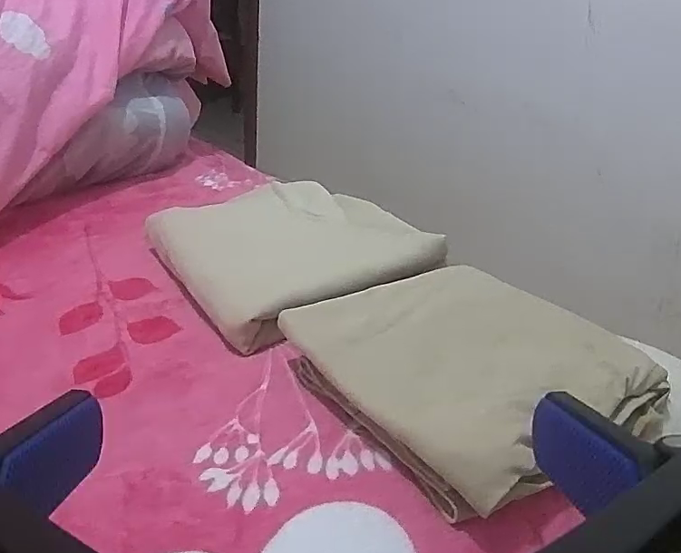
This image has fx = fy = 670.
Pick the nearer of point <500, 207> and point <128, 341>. point <128, 341>
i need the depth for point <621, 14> ~1.156 m
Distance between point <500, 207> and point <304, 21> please ~0.840 m
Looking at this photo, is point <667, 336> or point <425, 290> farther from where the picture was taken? point <667, 336>
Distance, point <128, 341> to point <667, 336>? ~1.092 m
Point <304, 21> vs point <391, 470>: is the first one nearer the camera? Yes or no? no
